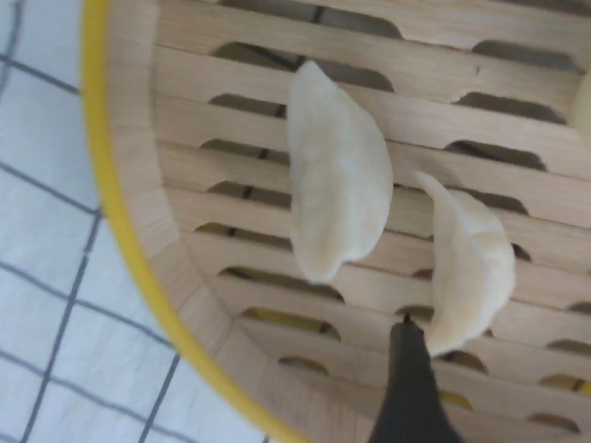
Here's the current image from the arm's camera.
Operator: How far into the scene is the surface at (580, 231), counting from the camera?
Robot: 6.8 inches from the camera.
Operator: Which is nearer in depth, the surface at (6, 206) or the surface at (286, 292)?
Robot: Should be the surface at (286, 292).
Operator: Pick the farther one: the surface at (564, 105) or the surface at (330, 297).
Robot: The farther one is the surface at (330, 297).
Operator: Distance, the surface at (564, 105) to the surface at (286, 292)?
Robot: Roughly 4.1 inches.
Operator: Distance of the surface at (330, 297) relative to the surface at (213, 223)?
Robot: About 1.9 inches, straight-line.
Operator: Depth to the surface at (213, 223), please.
Robot: It's about 7.4 inches away.
